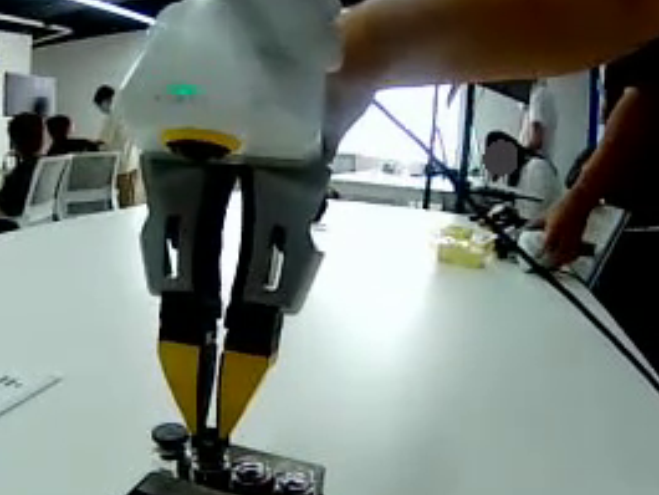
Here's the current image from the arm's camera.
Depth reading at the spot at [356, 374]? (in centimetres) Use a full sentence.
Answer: The range from the camera to the spot at [356, 374] is 47.5 centimetres.
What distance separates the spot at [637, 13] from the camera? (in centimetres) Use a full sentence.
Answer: The spot at [637, 13] lies at roughly 26.6 centimetres from the camera.
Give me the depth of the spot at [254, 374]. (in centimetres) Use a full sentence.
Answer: From the viewpoint of this photo, the spot at [254, 374] is 23.3 centimetres away.
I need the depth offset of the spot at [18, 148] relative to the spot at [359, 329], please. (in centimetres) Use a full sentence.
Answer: From the camera, the spot at [18, 148] is more distant than the spot at [359, 329] by 190.6 centimetres.
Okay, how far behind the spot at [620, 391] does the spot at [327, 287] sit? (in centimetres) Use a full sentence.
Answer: Seen from the camera, the spot at [327, 287] lies further off than the spot at [620, 391] by about 30.3 centimetres.
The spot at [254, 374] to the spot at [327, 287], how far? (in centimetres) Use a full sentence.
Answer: The estimated distance from the spot at [327, 287] to the spot at [254, 374] is 53.5 centimetres.
